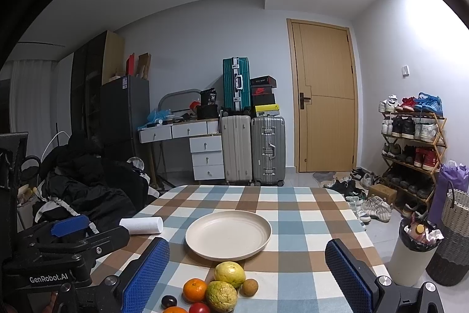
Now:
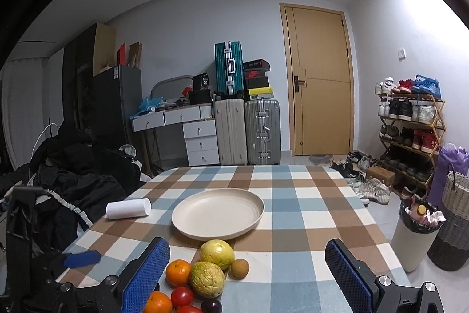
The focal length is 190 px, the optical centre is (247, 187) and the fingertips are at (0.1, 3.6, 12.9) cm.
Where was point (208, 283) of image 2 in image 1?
[224, 300]
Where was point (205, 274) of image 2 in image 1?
[221, 292]
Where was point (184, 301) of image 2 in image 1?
out of view
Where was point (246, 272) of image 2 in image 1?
[255, 291]
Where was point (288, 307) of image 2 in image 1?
out of view
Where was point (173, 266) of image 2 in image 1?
[190, 284]
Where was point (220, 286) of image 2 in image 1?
[233, 302]
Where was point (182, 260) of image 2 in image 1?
[198, 279]
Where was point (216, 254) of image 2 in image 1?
[230, 275]
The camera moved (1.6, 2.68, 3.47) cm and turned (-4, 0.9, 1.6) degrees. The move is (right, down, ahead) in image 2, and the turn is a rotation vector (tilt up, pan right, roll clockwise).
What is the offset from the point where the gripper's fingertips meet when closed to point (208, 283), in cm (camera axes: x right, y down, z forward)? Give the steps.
Match in image 1: (224, 300)
Lens distortion: large, but it has little effect on this depth
With the camera's turn undone = (224, 300) rotated by (4, -0.9, -1.6) degrees = (225, 284)
Shift in x = 225 - 208 = 17 px
Pixels from centre = 225 - 247 = -22 px
Depth = (focal length * move right - pixels from centre * move ahead) / shift = (190 * 1.6 - (-22) * 3.47) / 17 = (304 - (-76.34)) / 17 = 380.34 / 17 = 22.4 cm
Right of the camera ≈ -5.0 cm
Down from the camera ≈ 12.7 cm
Offset = (right, down, depth) - fingertips = (-5.0, 12.7, 22.4) - (0.1, 3.6, 12.9) = (-5.1, 9.1, 9.5) cm
Between the fingers? no
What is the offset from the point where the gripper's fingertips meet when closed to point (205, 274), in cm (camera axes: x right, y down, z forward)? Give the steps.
Match in image 1: (221, 292)
Lens distortion: large, but it has little effect on this depth
With the camera's turn undone = (221, 292) rotated by (4, -0.9, -1.6) degrees = (222, 276)
Shift in x = 222 - 205 = 17 px
Pixels from centre = 222 - 247 = -25 px
Depth = (focal length * move right - pixels from centre * move ahead) / shift = (190 * 1.6 - (-25) * 3.47) / 17 = (304 - (-86.75)) / 17 = 390.75 / 17 = 23.0 cm
Right of the camera ≈ -5.6 cm
Down from the camera ≈ 11.5 cm
Offset = (right, down, depth) - fingertips = (-5.6, 11.5, 23.0) - (0.1, 3.6, 12.9) = (-5.7, 7.9, 10.1) cm
Between the fingers? no
